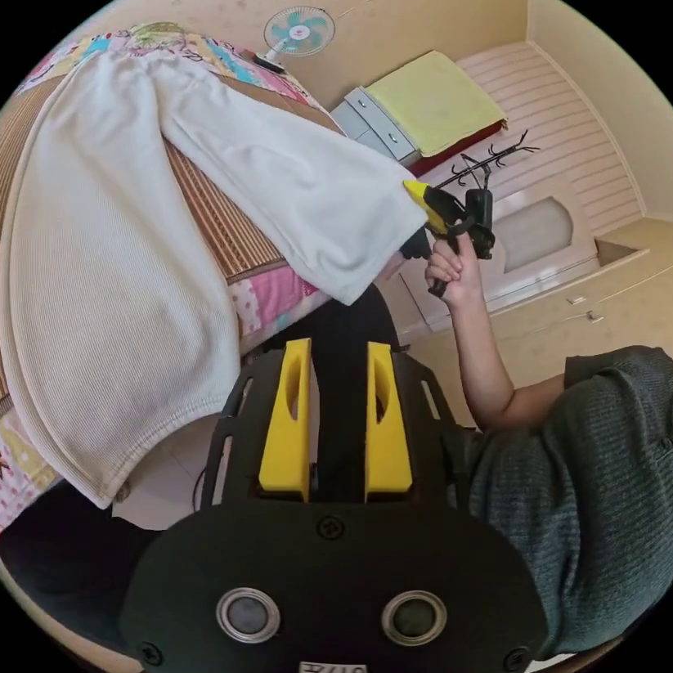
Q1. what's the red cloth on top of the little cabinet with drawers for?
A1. the cloth on top of the cabinet is actually yellow, and it seems to be just a cover.

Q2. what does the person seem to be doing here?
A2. they seem to be folding or laying out a pair of pants on a bed using hand-held grippers.

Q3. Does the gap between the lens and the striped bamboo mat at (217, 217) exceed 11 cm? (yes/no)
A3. Yes.

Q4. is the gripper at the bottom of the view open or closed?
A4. it's open

